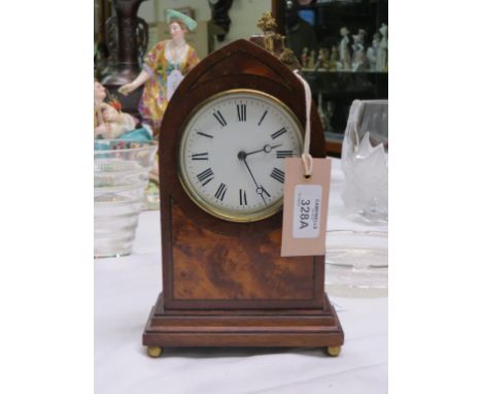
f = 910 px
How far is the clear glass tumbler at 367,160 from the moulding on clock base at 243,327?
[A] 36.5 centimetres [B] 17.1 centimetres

[A] 36.5 centimetres

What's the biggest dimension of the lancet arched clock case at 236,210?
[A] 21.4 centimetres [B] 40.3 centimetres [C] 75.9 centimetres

[A] 21.4 centimetres

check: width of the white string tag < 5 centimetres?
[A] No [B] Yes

[B] Yes

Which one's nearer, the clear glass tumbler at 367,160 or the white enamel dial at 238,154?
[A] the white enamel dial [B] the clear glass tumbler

[A] the white enamel dial

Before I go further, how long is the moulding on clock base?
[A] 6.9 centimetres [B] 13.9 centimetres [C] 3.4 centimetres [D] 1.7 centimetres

[B] 13.9 centimetres

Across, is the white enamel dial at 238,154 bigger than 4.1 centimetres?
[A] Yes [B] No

[A] Yes

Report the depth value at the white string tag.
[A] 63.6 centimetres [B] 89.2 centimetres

[A] 63.6 centimetres

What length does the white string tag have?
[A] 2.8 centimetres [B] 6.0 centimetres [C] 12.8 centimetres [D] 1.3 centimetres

[C] 12.8 centimetres

